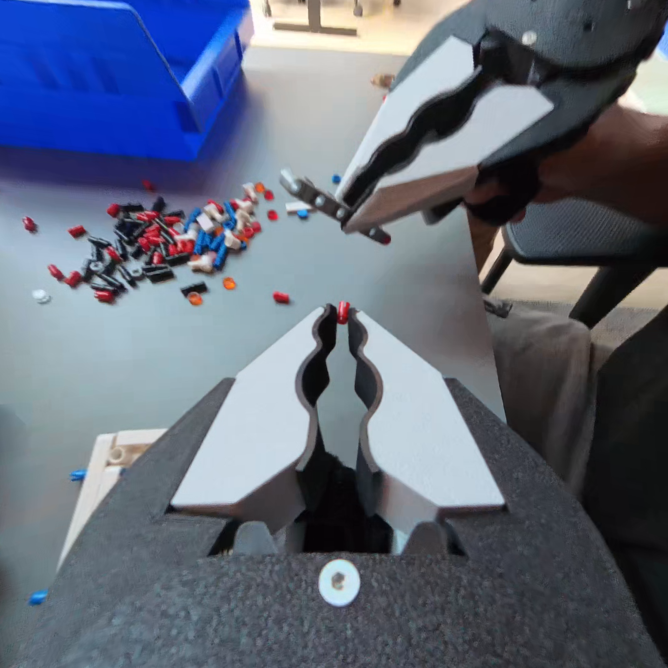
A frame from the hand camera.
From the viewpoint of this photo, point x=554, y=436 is 319 mm away.
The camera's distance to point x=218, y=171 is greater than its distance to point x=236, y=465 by 232 mm.
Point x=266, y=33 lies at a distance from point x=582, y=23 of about 2900 mm.
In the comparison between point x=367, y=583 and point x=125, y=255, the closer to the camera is point x=367, y=583.
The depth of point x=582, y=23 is 148 mm.
